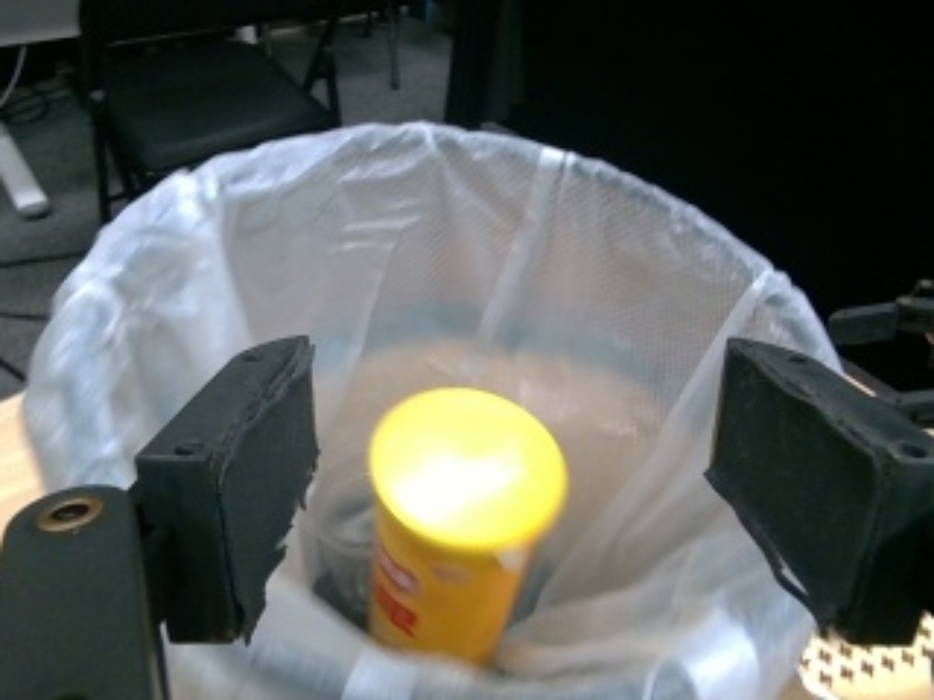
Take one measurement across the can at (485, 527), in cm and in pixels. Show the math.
True size ≈ 6.4 cm
Opposite edges: (375, 527), (550, 527)
Size in the image = 550 - 375 = 175 px
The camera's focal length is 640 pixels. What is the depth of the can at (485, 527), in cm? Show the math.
Depth = focal length · true size / size in the image = 640 · 6.4 / 175 = 23.4 cm
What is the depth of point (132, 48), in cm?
129.8
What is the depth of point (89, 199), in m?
1.62
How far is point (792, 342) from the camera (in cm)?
21.7
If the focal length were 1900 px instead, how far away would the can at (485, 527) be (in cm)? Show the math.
Depth = focal length · true size / size in the image = 1900 · 6.4 / 175 = 69.5 cm
